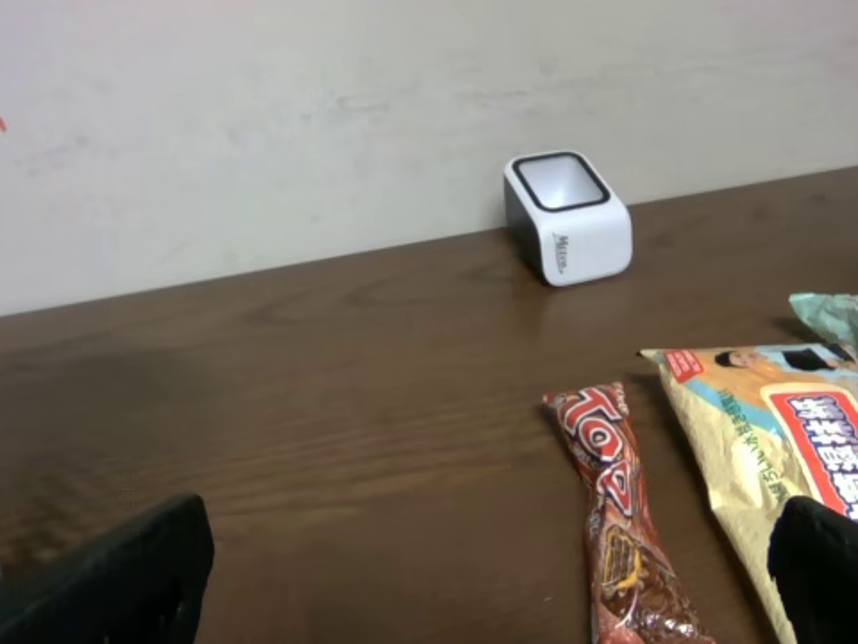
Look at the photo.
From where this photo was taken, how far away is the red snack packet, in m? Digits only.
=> 0.234
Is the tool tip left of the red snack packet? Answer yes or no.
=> yes
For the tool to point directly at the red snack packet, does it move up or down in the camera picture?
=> down
